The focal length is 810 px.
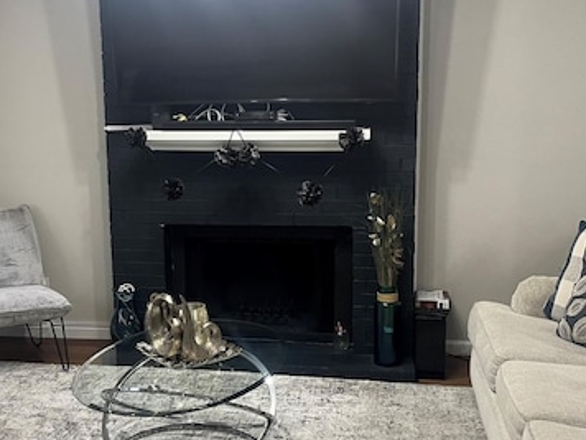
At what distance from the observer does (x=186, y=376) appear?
10.9ft

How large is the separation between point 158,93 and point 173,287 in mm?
1159

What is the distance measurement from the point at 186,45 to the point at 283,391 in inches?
75.9

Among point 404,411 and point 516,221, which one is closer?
point 404,411

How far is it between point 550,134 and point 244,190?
1.69 meters

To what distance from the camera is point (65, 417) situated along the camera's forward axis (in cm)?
374

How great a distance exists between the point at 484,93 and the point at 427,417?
180 cm

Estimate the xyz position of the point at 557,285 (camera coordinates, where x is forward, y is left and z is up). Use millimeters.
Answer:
(3804, -1197, -302)

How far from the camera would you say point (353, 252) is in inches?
181

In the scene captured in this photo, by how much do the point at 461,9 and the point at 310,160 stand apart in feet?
3.71

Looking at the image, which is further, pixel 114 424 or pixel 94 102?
pixel 94 102

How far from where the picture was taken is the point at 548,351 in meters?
3.28

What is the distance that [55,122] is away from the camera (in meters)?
4.86

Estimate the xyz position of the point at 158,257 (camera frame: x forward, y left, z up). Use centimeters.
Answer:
(474, 79, -22)

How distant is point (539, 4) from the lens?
4.43 meters

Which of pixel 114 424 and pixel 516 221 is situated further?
pixel 516 221

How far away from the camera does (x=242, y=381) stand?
10.5ft

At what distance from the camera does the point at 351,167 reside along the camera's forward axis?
450 cm

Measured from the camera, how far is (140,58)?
4.48m

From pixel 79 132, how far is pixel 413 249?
2103mm

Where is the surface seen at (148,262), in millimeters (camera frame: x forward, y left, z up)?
(4751, 856, -254)
